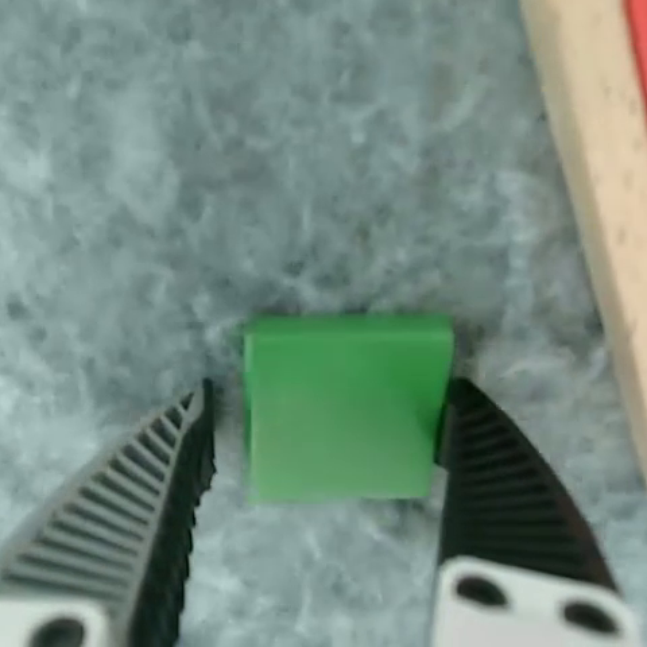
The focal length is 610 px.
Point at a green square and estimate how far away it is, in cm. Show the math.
Location: (344, 391)
Edge pixels: (247, 408), (441, 408)
Size in pixels = 441 - 247 = 194 px
Real size ≈ 3.4 cm
Distance from the camera = focal length * real size / size in pixels = 610 * 3.4 / 194 = 10.7 cm
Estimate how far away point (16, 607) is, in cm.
7.1
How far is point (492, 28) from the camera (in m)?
0.091
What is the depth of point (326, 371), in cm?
10.3
